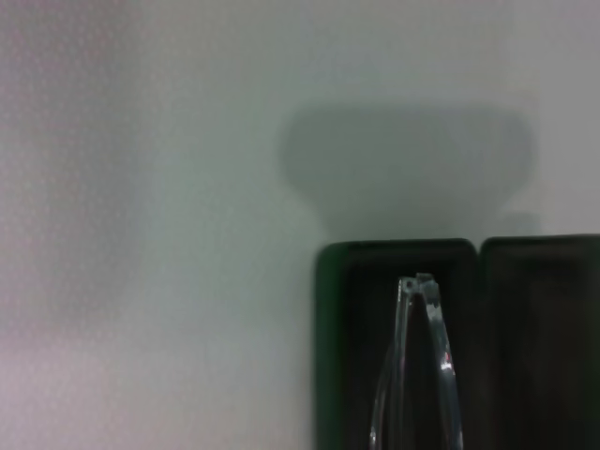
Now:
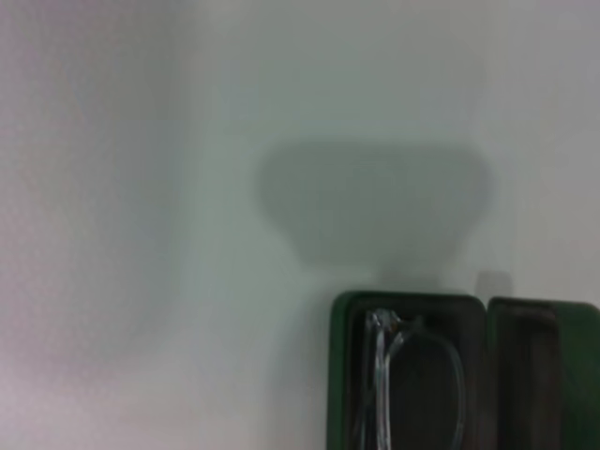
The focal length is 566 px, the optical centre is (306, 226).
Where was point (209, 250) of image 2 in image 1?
[162, 205]
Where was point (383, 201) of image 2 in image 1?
[356, 144]
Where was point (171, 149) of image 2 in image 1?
[112, 96]
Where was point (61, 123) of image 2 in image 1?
out of view
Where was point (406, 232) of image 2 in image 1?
[383, 177]
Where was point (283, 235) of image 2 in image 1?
[245, 186]
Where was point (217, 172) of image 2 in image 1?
[167, 119]
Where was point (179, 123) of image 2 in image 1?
[120, 66]
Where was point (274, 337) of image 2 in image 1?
[239, 295]
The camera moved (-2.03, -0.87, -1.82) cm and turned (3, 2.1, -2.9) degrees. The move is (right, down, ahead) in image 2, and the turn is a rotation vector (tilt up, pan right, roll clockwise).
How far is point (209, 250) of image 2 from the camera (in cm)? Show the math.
Same point in image 1: (162, 205)
Lens distortion: small
Without the rotation = (162, 205) rotated by (-3, -2.1, 2.9) degrees = (140, 227)
Disparity in x = 140 - 209 = -69 px
Pixels from centre = 140 - 306 = -166 px
Depth = (focal length × move right - pixels from centre × move ahead) / disparity = (566 × (-2.03) - (-166) × (-1.82)) / (-69) = (-1148.98 - 302.12) / (-69) = -1451.1 / (-69) = 21.0 cm
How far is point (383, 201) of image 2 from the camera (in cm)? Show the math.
Same point in image 1: (356, 144)
Lens distortion: small
Without the rotation = (356, 144) rotated by (-3, -2.1, 2.9) degrees = (338, 176)
Disparity in x = 338 - 383 = -45 px
Pixels from centre = 338 - 306 = 32 px
Depth = (focal length × move right - pixels from centre × move ahead) / disparity = (566 × (-2.03) - 32 × (-1.82)) / (-45) = (-1148.98 - (-58.24)) / (-45) = -1090.74 / (-45) = 24.2 cm
